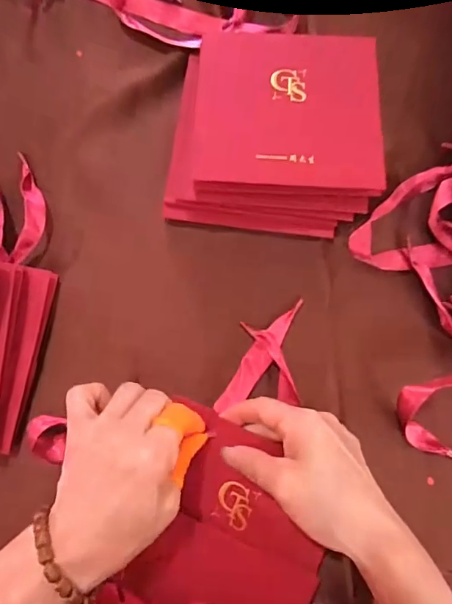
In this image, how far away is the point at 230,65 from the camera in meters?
0.353

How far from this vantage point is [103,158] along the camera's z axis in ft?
1.263

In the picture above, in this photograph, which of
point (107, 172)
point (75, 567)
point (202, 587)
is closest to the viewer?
point (75, 567)

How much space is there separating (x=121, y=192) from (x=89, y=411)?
18.9 cm

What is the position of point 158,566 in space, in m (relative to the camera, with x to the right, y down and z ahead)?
(-0.047, 0.183, 0.315)

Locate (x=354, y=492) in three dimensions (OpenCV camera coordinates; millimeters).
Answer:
(74, 109, 260)

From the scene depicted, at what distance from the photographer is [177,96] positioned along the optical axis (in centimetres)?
39.1

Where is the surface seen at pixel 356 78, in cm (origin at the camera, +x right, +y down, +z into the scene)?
(10.0, -17.1, 34.8)

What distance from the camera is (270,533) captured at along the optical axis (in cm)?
31.3

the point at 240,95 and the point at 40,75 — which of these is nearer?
the point at 240,95

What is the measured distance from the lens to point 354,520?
255 mm

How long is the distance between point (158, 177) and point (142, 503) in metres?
0.258

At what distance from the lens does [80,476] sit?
26.4 centimetres

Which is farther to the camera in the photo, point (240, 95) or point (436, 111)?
point (436, 111)

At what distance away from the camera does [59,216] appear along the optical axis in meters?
0.374

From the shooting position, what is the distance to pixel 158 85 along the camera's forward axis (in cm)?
39.5

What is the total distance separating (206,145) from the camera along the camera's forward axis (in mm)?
346

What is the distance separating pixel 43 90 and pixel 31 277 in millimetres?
179

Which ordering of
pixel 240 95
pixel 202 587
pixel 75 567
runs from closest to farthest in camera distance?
pixel 75 567, pixel 202 587, pixel 240 95

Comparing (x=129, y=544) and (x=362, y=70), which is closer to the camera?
(x=129, y=544)

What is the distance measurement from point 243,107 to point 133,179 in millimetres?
109

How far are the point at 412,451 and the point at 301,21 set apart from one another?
376 millimetres

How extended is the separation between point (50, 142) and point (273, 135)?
0.622 feet
